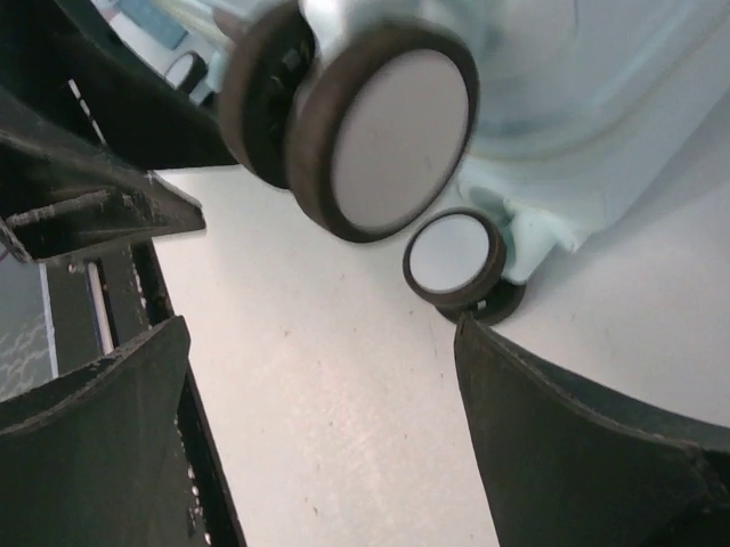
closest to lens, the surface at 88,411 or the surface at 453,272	the surface at 88,411
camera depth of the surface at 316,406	0.325 meters
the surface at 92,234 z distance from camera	0.199 meters
